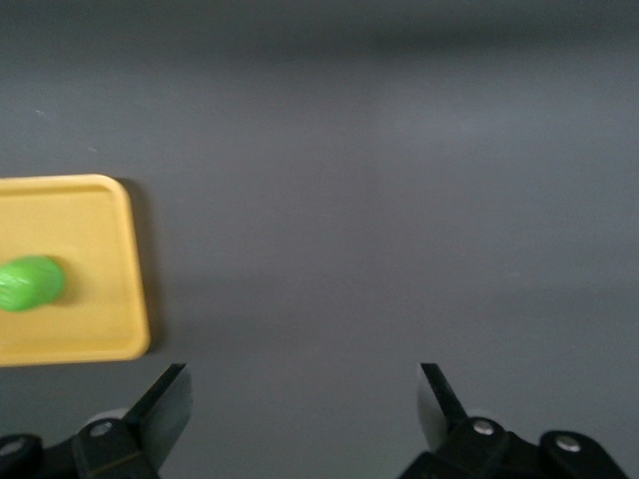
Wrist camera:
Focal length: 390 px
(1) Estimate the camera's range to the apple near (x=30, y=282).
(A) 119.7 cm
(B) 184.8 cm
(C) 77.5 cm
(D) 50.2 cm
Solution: D
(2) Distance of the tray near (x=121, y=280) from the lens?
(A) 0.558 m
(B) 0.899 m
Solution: A
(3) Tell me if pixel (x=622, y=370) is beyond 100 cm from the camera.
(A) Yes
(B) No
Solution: B
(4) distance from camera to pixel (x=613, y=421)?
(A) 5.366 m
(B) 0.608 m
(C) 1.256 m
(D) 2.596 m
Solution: B
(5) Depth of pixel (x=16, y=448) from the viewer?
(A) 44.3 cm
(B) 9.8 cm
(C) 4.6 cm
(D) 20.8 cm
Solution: B
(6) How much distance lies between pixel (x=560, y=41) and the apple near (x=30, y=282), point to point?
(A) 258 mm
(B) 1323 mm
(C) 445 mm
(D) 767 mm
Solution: D
